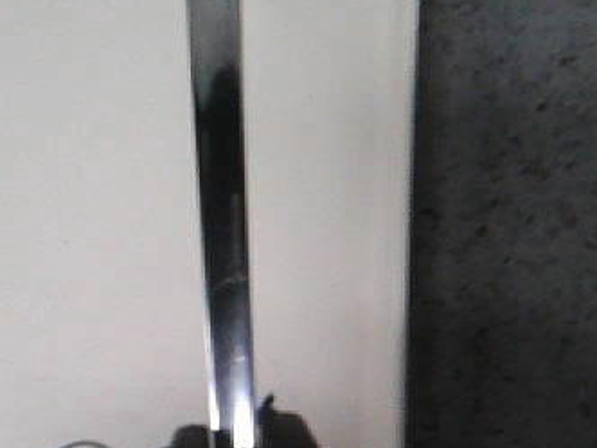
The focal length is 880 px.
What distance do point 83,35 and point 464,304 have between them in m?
0.117

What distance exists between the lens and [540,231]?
20.8 centimetres

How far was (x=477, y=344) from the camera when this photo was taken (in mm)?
205

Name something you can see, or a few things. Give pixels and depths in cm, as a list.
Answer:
- slim shiny silver metal fork (214, 159): 10.4 cm

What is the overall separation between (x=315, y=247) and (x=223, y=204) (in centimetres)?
10.6

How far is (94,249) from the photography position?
0.216 meters

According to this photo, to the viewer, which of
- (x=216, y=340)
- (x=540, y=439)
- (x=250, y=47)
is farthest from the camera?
(x=250, y=47)

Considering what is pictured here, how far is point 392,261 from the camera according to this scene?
19.8 centimetres

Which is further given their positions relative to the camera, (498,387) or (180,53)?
(180,53)

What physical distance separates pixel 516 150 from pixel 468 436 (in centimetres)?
6.7

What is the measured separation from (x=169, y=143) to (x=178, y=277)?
0.034m

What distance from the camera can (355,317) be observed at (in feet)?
0.676

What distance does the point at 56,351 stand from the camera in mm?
212

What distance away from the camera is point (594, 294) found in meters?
0.205

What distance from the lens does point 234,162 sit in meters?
0.104

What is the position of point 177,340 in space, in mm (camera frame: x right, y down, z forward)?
(-29, 28, 210)

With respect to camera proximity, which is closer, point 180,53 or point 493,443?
point 493,443

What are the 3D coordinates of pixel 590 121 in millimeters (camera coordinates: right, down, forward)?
(67, -24, 213)
